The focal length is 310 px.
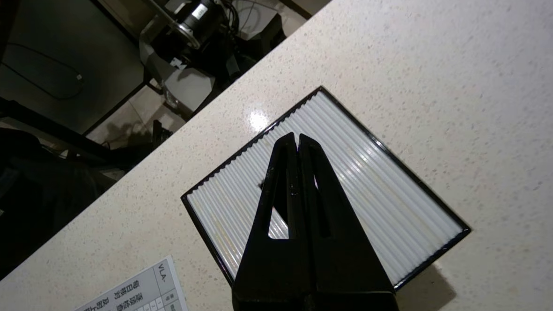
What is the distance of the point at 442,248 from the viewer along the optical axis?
0.170m

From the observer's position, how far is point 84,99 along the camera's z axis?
5.113 ft

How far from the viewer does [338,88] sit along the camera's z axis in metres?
0.391

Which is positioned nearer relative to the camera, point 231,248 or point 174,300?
point 231,248

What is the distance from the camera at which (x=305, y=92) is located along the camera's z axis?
40.1 centimetres

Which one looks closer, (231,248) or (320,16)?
(231,248)

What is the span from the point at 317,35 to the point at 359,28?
0.184 feet

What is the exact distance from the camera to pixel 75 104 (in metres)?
1.548

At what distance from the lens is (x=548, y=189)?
29.4 centimetres

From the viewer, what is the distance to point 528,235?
285mm

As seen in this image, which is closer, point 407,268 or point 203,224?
point 407,268

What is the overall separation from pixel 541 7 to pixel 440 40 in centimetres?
11.0

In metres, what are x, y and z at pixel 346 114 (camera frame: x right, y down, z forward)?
(0.048, -0.029, 0.214)

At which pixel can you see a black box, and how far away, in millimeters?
(373,184), 190 millimeters

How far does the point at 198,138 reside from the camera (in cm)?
42.2

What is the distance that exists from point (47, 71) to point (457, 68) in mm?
1617

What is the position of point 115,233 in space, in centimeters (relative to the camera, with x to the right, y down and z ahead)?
(-21.4, 10.5, 39.9)

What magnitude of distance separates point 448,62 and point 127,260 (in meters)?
0.461
